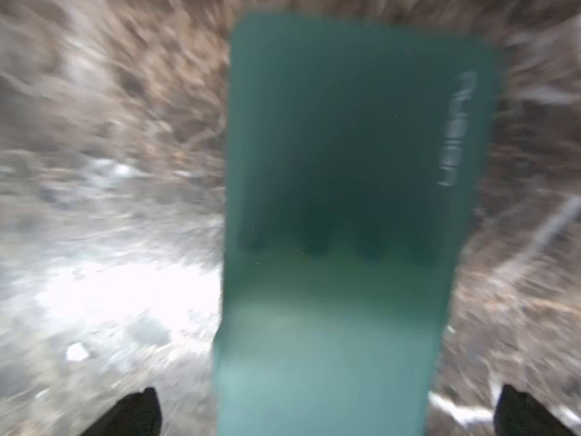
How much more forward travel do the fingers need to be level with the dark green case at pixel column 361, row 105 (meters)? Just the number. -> 0.035
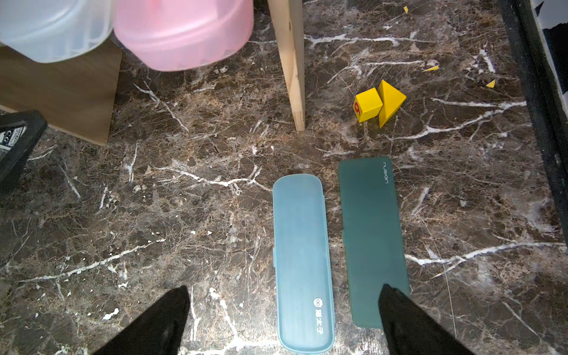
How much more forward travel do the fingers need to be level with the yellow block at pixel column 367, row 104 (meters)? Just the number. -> 0.237
